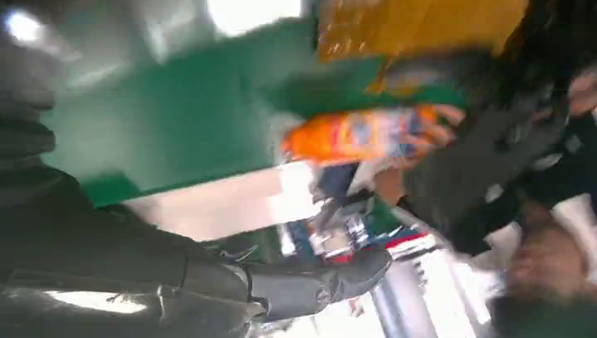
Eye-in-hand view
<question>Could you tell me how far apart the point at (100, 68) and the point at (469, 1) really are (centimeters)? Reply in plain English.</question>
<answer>Best guess: 42.7 cm.</answer>
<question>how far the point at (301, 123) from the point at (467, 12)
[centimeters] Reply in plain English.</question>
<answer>Approximately 28.5 cm.</answer>
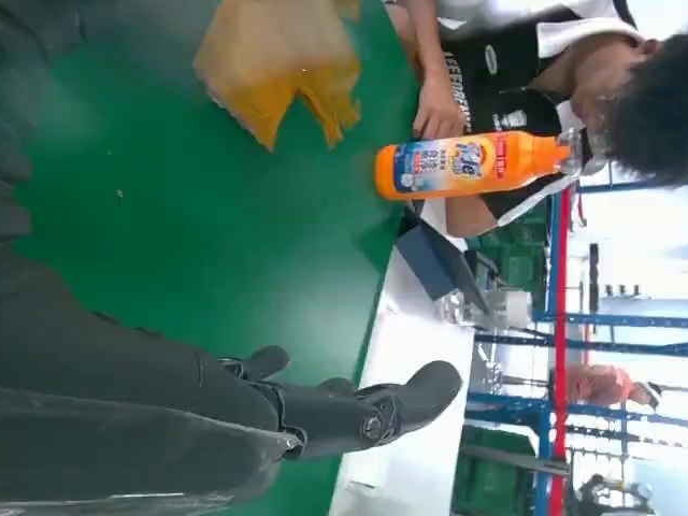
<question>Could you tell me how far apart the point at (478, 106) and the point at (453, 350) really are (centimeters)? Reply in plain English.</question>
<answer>Best guess: 54.8 cm.</answer>
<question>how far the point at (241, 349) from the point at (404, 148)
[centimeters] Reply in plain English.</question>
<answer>Approximately 39.6 cm.</answer>
